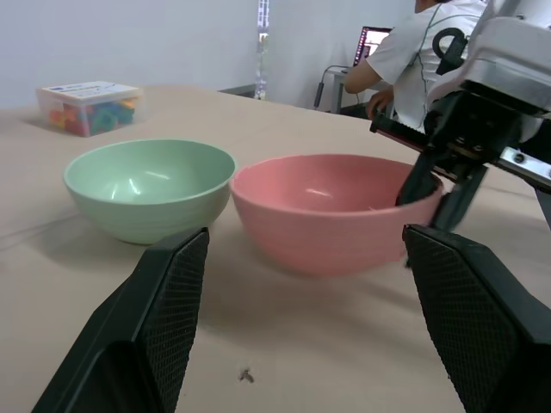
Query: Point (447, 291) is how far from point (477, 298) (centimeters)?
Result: 1.2 centimeters
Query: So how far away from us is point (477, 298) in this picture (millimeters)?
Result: 67 millimeters
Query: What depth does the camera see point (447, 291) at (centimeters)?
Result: 7.8 centimeters
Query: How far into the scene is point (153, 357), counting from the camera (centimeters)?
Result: 6.1 centimeters
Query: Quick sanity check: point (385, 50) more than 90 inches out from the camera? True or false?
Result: false
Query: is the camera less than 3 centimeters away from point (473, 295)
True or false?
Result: false
